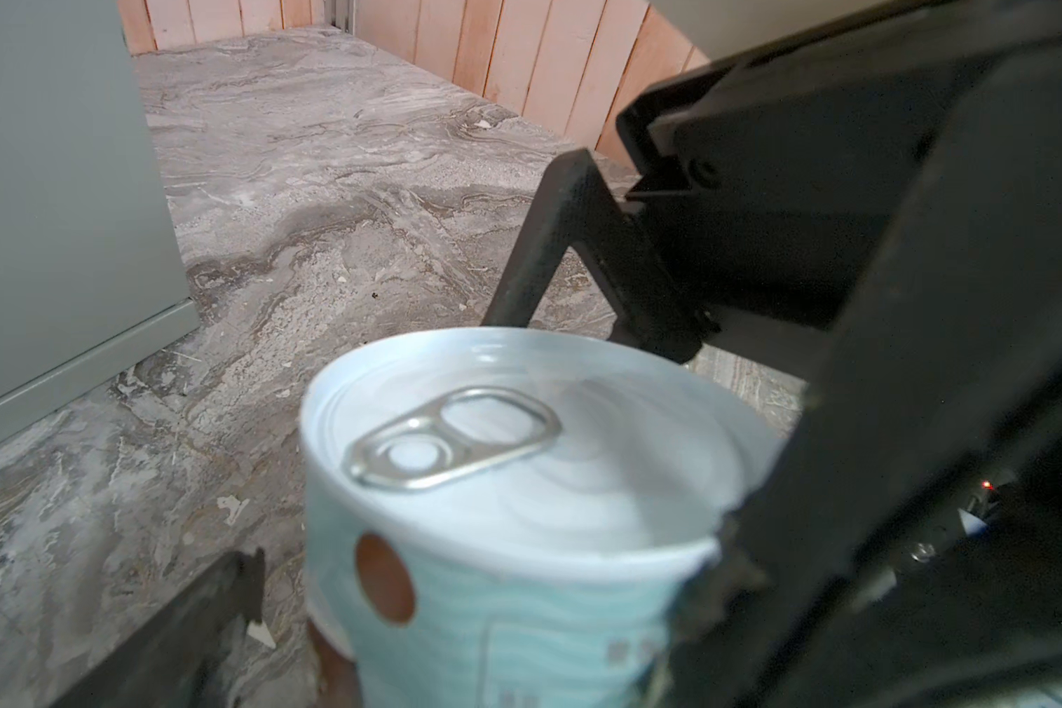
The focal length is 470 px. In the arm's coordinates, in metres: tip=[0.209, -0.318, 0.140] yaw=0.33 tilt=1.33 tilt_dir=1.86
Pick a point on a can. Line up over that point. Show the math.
Can: at (536, 464)
Where the gripper would land: (479, 572)
Gap right in the picture ≈ 0.001 m
Gap up in the picture ≈ 0.000 m
Picture right, in the arm's axes = (cos(yaw), sin(yaw)) = (cos(0.33), sin(0.33)) = (0.946, 0.324)
Picture up, in the arm's axes = (-sin(yaw), cos(yaw)) = (-0.324, 0.946)
Move = gap right × picture right + gap up × picture up = 0.001 × (0.946, 0.324) + 0.000 × (-0.324, 0.946) = (0.001, 0.000) m
New position = tip + move = (0.209, -0.318) + (0.001, 0.000) = (0.210, -0.318) m
Distance to move = √(0.001² + 0.000²) = 0.001 m
Lined up before moving (within 0.02 m)? 0.001 < 0.02, so yes
